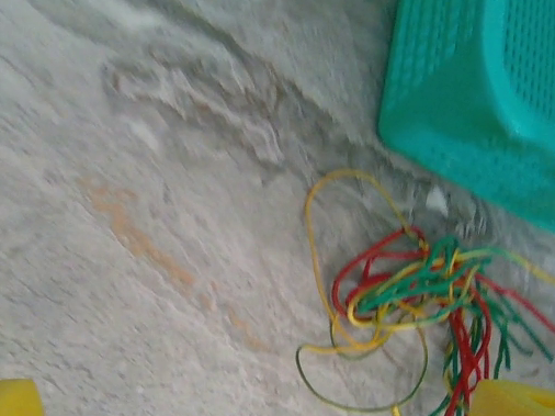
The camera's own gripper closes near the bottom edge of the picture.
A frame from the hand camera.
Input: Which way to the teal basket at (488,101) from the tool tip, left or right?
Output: Right
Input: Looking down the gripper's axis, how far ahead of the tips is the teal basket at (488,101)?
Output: Approximately 11.1 cm
